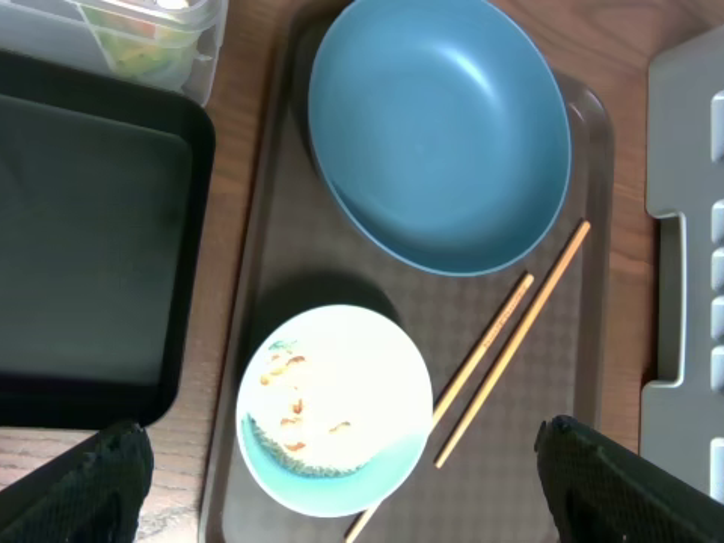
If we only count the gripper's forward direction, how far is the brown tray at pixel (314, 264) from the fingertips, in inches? 9.1 inches.
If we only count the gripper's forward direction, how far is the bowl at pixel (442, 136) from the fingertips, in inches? 12.3 inches.
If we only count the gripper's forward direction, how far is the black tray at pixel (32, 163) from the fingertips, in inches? 8.2 inches.
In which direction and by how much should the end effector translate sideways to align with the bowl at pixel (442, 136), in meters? 0.078 meters to the right.
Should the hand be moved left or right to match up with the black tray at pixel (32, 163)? Left.
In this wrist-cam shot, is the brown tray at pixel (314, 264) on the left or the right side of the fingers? Left.
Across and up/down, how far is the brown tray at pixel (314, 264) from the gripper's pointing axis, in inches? 0.7 inches to the left / 2.7 inches down.
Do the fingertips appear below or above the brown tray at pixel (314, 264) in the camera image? Below.
